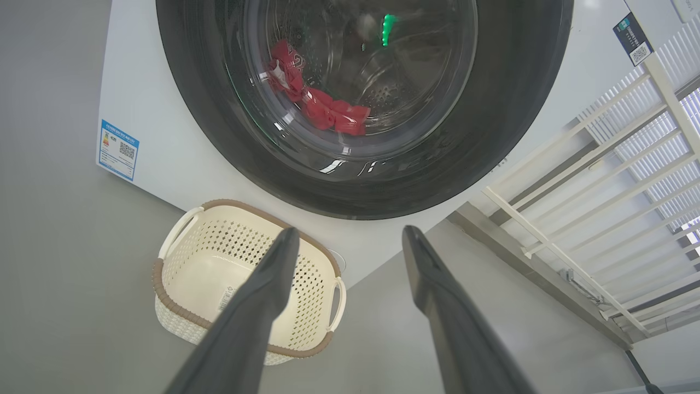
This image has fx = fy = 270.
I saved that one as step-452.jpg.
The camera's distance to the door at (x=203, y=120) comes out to 393 mm.
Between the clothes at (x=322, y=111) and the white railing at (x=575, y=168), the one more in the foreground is the clothes.
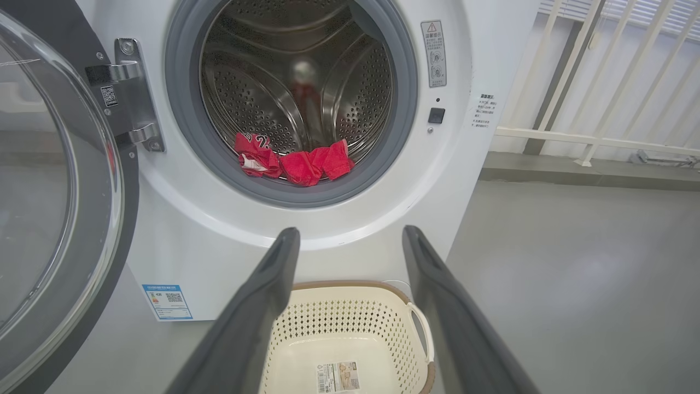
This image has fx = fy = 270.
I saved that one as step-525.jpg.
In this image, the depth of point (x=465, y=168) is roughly 440 mm.
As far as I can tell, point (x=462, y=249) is 917 mm from the camera.
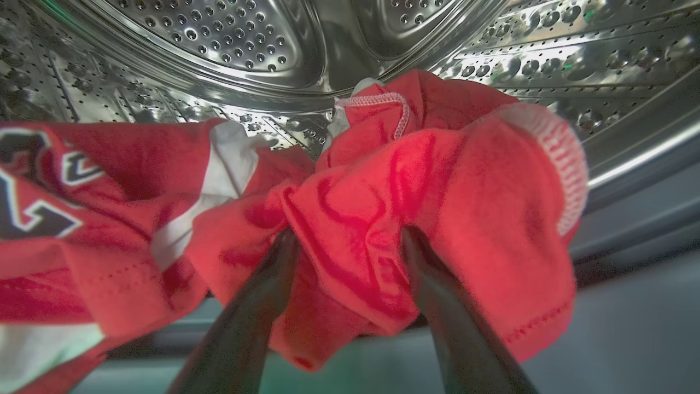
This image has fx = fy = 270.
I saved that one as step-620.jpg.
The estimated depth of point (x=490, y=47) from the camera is 303 mm.
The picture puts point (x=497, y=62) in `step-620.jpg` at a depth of 306 mm.
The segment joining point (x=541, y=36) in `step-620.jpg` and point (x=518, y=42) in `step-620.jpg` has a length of 25 mm.
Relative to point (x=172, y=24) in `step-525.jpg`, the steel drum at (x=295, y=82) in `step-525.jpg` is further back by 374 mm.
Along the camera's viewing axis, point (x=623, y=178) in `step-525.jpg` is 1461 mm out.
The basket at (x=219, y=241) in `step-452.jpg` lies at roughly 558 mm from the camera.
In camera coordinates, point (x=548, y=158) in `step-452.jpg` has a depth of 1458 mm.
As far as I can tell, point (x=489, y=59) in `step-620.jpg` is 305 mm from the camera.
